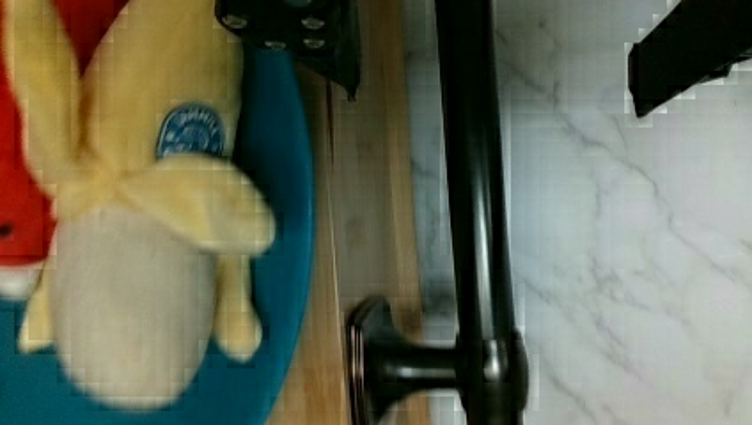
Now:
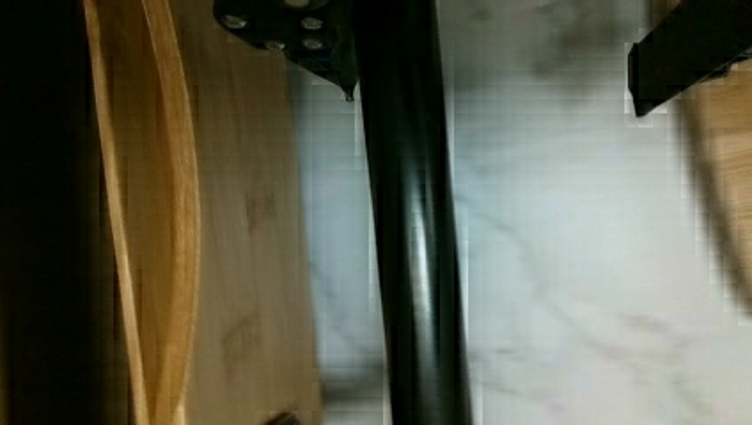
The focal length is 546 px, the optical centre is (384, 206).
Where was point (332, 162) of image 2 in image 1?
hidden
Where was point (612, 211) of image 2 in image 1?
[730, 154]
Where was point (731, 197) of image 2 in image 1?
out of view
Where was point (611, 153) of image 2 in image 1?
[729, 106]
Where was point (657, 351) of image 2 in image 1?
out of view
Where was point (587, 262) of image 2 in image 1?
[707, 197]
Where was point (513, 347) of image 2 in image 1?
[641, 267]
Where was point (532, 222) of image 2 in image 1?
[660, 163]
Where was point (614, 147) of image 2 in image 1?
[732, 102]
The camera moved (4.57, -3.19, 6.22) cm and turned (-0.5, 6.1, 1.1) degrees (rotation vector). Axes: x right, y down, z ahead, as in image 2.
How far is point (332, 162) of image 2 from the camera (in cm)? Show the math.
In image 1: hidden, so can't triangulate
Depth by eye ≈ 23.0 cm
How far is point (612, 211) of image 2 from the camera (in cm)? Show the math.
In image 1: (730, 154)
Lens distortion: small
Without the rotation = (730, 154) rotated by (0.5, -6.1, -1.1) degrees = (653, 147)
Parallax in y = 147 - 211 = -64 px
Pixels from centre = 147 - 206 = -59 px
Depth = (focal length · move down - pixels from centre · move ahead) / parallax = (546 · (-3.19) - (-59) · 6.22) / (-64) = (-1741.74 - (-366.98)) / (-64) = -1374.76 / (-64) = 21.5 cm
